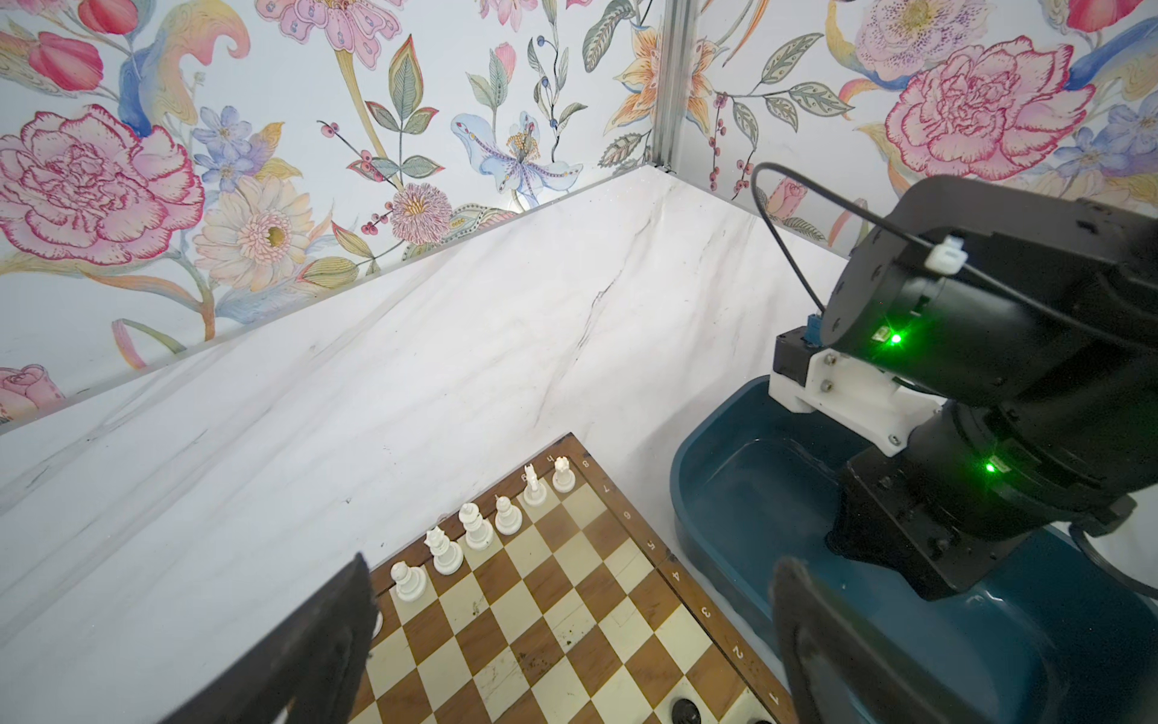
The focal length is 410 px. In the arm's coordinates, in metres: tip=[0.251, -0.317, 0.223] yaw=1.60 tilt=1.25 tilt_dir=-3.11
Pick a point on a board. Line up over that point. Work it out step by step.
Board: at (550, 664)
Spot straight below the gripper: (581, 707)
Offset right in the image ≈ -0.018 m
Offset up in the image ≈ 0.020 m
Image right, in the arm's axes = (cos(yaw), sin(yaw)) = (cos(1.60), sin(1.60)) = (-0.029, 1.000)
Image up, in the arm's axes = (-sin(yaw), cos(yaw)) = (-1.000, -0.029)
Move = offset right × image right + offset up × image up = -0.018 × (-0.029, 1.000) + 0.020 × (-1.000, -0.029) = (-0.019, -0.019) m
Goal = tip + move = (0.251, -0.317) + (-0.019, -0.019) = (0.232, -0.336) m
Distance to move = √((-0.019)² + (-0.019)²) = 0.027 m
Already lined up (within 0.02 m)? 0.027 ≥ 0.02, so no
